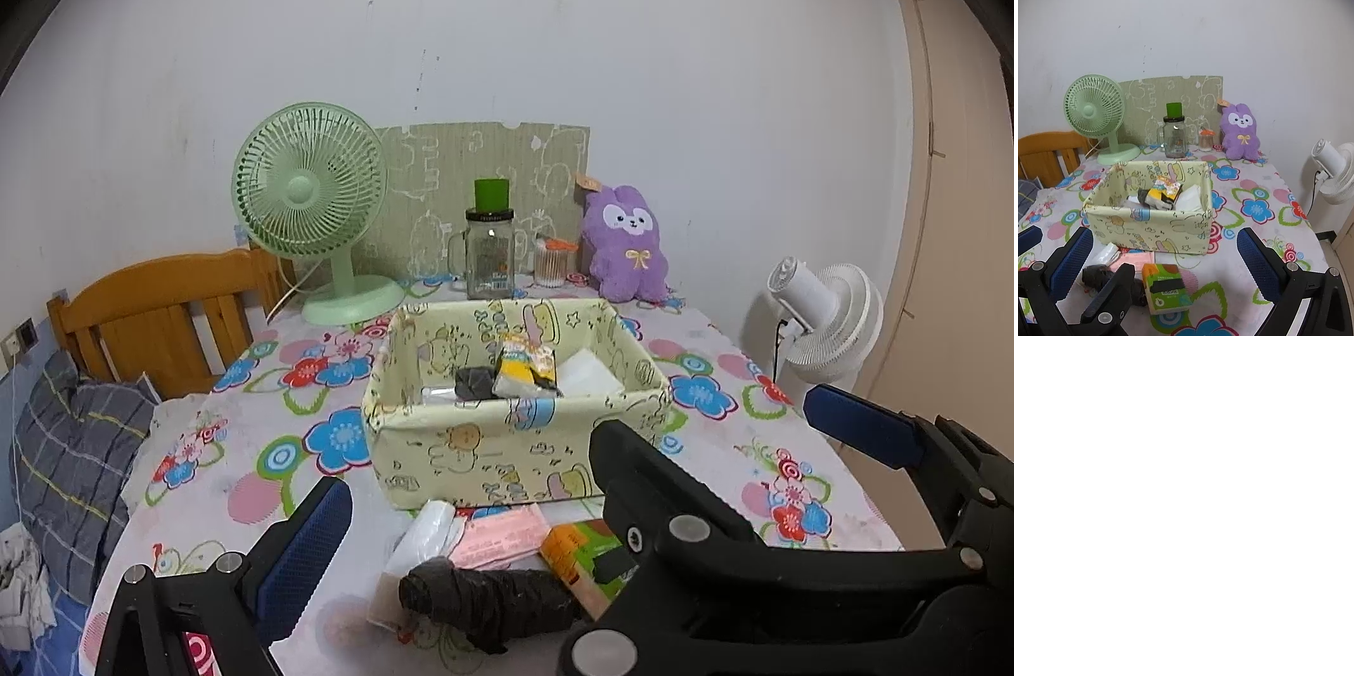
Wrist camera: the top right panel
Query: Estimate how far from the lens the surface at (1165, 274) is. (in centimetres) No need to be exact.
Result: 20 centimeters
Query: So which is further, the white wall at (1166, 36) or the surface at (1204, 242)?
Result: the white wall at (1166, 36)
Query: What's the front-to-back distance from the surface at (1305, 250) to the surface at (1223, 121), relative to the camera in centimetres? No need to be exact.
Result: 36 centimeters
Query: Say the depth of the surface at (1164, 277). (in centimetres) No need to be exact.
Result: 19 centimeters
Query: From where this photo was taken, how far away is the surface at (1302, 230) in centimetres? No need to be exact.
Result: 29 centimeters
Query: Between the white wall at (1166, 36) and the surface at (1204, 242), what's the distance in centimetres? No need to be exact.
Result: 68 centimeters
